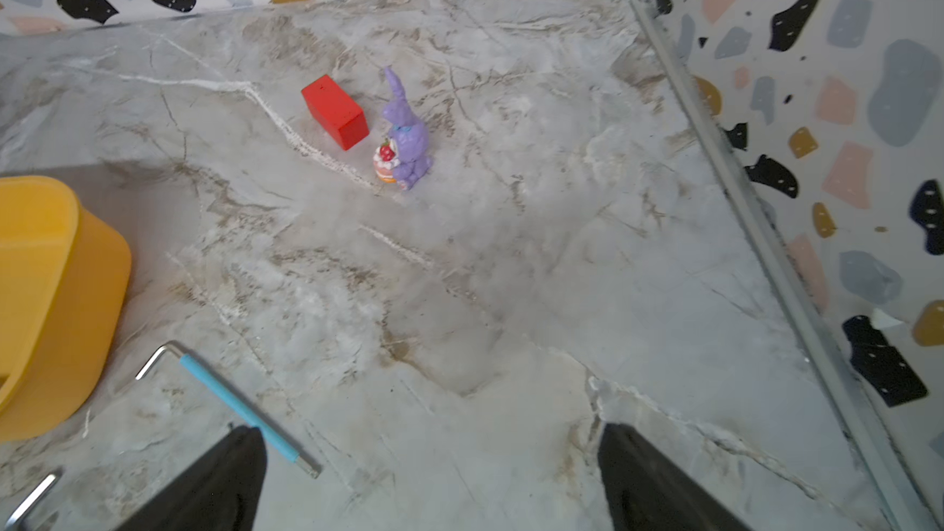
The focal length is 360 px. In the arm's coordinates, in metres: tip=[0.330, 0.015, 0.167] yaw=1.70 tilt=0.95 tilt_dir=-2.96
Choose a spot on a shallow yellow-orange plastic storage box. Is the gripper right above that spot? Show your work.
Shallow yellow-orange plastic storage box: at (27, 264)
Where the gripper would land: (452, 443)
Gap right in the picture ~ -0.337 m
Gap up in the picture ~ 0.114 m
Picture right, in the arm's axes = (cos(yaw), sin(yaw)) = (cos(1.70), sin(1.70)) = (-0.129, 0.992)
Picture up, in the arm's axes = (-sin(yaw), cos(yaw)) = (-0.992, -0.129)
Move = gap right * picture right + gap up * picture up = -0.337 * (-0.129, 0.992) + 0.114 * (-0.992, -0.129) = (-0.070, -0.349) m
Goal = tip + move = (0.330, 0.015) + (-0.070, -0.349) = (0.260, -0.334) m
Length of the move = sqrt((-0.070)**2 + (-0.349)**2) = 0.356 m
Lined up (within 0.02 m)? 0.356 >= 0.02, so no
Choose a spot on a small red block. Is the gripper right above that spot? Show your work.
Small red block: at (335, 109)
Where the gripper would land: (452, 443)
Gap right in the picture ~ -0.095 m
Gap up in the picture ~ 0.234 m
Picture right, in the arm's axes = (cos(yaw), sin(yaw)) = (cos(1.70), sin(1.70)) = (-0.129, 0.992)
Picture up, in the arm's axes = (-sin(yaw), cos(yaw)) = (-0.992, -0.129)
Move = gap right * picture right + gap up * picture up = -0.095 * (-0.129, 0.992) + 0.234 * (-0.992, -0.129) = (-0.220, -0.124) m
Goal = tip + move = (0.330, 0.015) + (-0.220, -0.124) = (0.110, -0.109) m
Length of the move = sqrt((-0.220)**2 + (-0.124)**2) = 0.253 m
Lined up (within 0.02 m)? 0.253 >= 0.02, so no
